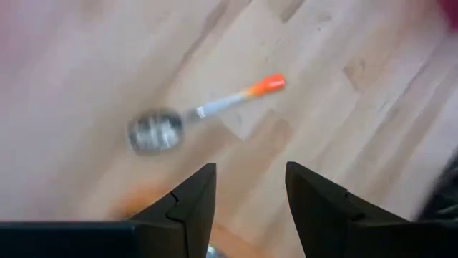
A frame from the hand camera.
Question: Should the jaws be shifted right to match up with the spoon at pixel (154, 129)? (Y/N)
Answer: N

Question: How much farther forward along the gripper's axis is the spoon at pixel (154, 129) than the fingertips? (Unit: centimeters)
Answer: 11.7 centimeters

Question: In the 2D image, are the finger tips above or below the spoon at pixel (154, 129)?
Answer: below

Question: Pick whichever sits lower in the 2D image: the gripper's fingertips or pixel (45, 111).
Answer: the gripper's fingertips

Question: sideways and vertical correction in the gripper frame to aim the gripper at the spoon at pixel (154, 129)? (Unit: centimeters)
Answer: left by 8.5 centimeters, down by 2.0 centimeters

